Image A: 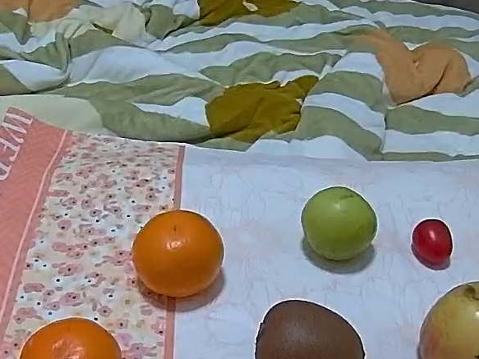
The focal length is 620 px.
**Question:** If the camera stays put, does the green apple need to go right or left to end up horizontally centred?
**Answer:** left

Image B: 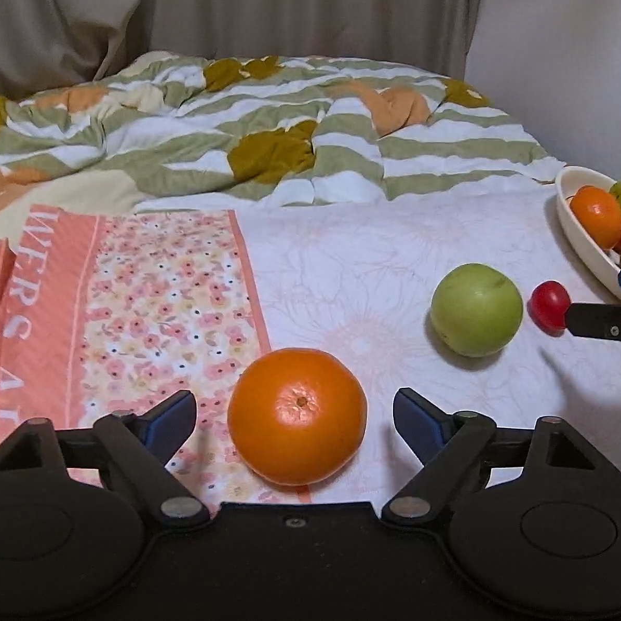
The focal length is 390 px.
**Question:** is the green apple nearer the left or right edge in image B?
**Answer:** right

